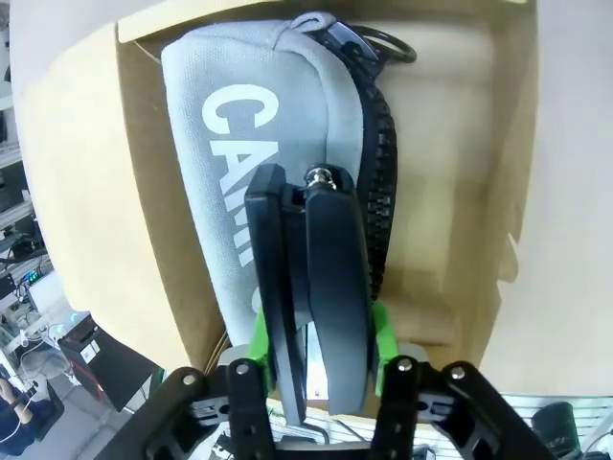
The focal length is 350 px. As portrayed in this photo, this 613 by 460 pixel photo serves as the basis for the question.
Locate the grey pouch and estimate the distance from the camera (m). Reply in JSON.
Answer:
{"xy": [221, 145], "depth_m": 0.147}

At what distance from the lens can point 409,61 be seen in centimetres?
17.2

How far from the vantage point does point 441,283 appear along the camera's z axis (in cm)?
23.2

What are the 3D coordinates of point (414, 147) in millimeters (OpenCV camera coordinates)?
(65, -55, 197)

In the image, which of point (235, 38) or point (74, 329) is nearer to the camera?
point (235, 38)

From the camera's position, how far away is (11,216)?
1328 mm

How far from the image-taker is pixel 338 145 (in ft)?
0.51

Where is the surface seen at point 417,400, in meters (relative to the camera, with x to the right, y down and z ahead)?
(0.033, 0.048, 0.091)

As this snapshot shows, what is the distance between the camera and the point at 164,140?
18.0cm

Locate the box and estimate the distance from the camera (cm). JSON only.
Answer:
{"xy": [145, 240], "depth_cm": 18.3}

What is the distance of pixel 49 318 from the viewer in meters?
1.55

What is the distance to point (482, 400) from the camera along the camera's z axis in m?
0.09

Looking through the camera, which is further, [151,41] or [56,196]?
[56,196]

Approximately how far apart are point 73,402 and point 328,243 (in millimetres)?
3465

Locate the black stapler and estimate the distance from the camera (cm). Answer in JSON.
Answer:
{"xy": [330, 278], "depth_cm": 10.8}

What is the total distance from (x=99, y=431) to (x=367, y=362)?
3425 millimetres

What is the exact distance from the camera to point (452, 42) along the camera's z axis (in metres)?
0.16

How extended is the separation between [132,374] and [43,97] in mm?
1986

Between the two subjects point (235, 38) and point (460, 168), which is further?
point (460, 168)

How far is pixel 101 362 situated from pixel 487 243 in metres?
1.91
